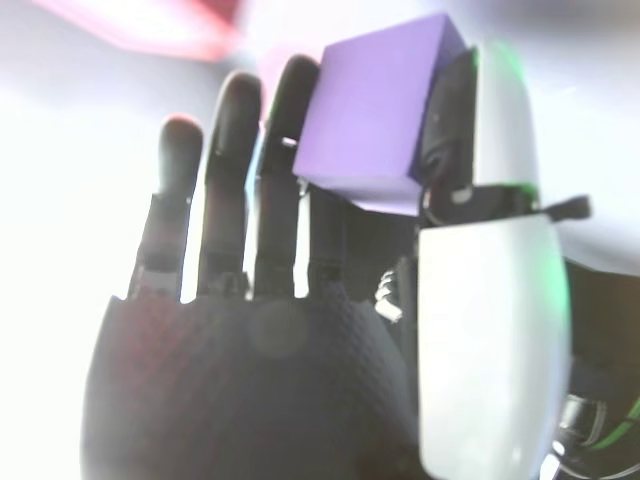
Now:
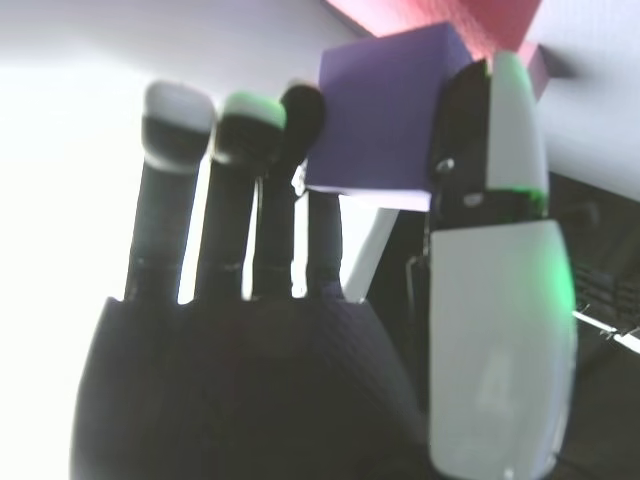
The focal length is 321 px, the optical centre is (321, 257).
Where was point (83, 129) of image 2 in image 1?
out of view
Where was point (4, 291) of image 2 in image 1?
out of view
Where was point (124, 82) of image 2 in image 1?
out of view
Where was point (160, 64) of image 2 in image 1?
out of view
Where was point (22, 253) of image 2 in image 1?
out of view
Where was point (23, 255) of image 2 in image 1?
out of view
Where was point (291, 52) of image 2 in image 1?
[97, 59]
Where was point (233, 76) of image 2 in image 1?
[11, 80]
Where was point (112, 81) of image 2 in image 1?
out of view
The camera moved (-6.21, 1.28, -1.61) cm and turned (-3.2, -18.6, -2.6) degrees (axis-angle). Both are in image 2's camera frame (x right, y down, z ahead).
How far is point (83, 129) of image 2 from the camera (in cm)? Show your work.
Match in image 1: out of view, so can't triangulate
Depth by eye ≈ 23.5 cm
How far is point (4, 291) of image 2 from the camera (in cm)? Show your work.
Match in image 1: out of view, so can't triangulate
Depth by eye ≈ 25.3 cm
